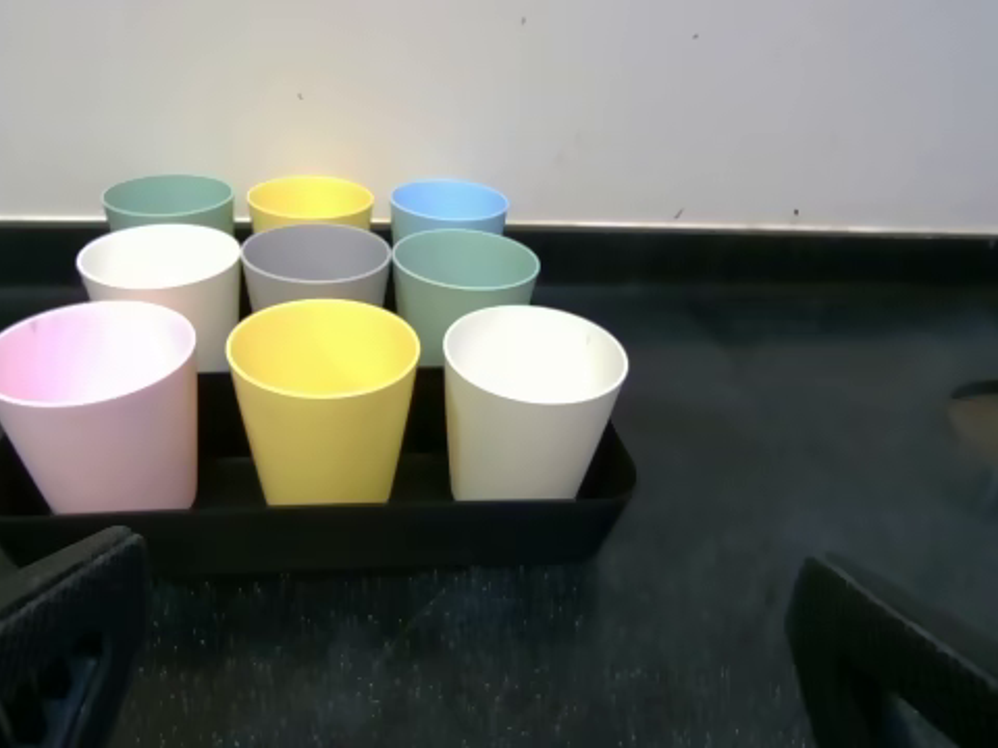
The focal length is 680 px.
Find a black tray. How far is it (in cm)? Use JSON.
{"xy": [233, 537], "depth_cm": 26.1}
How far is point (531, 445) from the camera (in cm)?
25.8
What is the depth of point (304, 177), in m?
0.414
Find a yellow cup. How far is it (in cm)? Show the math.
Position in the image: (321, 352)
Edge pixels: (323, 300), (323, 501)
Apparent span = 501 − 300 = 201 px
Real span ≈ 8.8 cm
Depth = focal length × real span / apparent span = 680 × 8.8 / 201 = 29.8 cm
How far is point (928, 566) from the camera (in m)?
0.305
